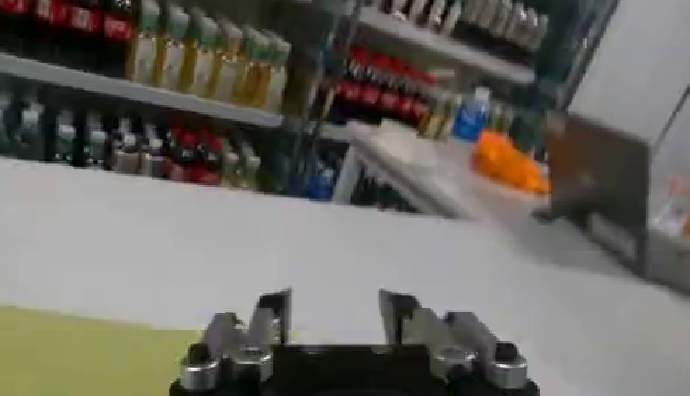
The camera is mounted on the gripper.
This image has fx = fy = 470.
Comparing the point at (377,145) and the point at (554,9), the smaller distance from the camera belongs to the point at (377,145).
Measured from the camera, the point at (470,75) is 200.9 cm away.
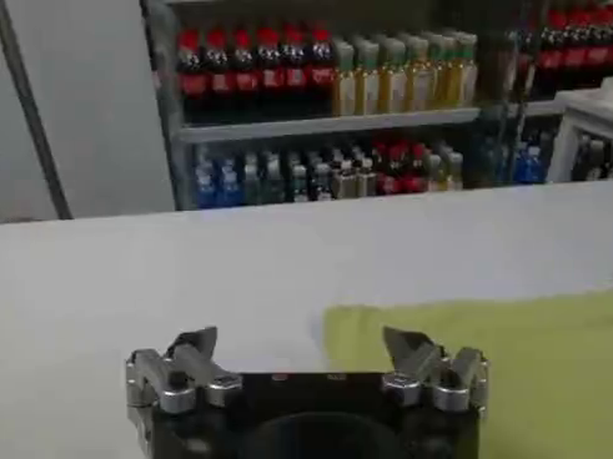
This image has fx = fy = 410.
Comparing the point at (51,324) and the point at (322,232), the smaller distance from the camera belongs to the point at (51,324).
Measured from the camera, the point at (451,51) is 120.2 cm away.
